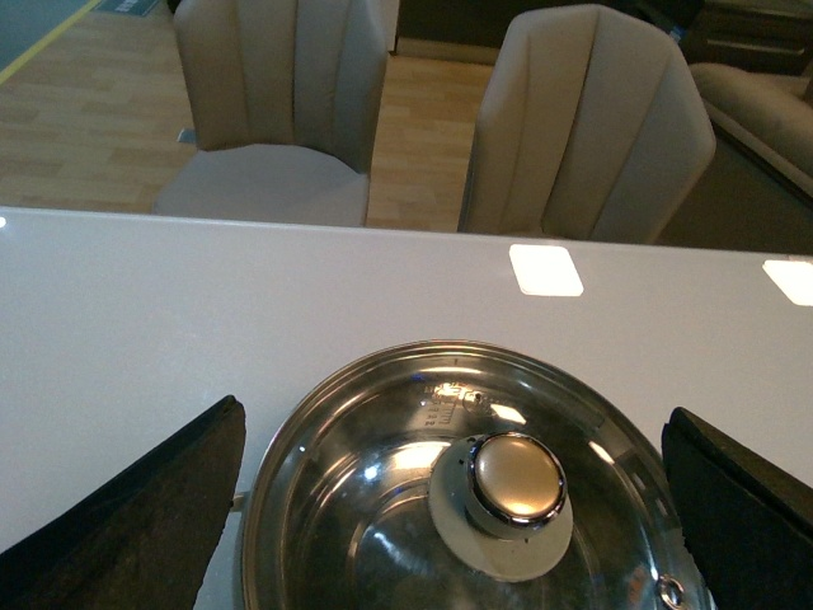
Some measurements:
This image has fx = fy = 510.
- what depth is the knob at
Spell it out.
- Twenty-two centimetres.
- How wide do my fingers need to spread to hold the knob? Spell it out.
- Four centimetres.
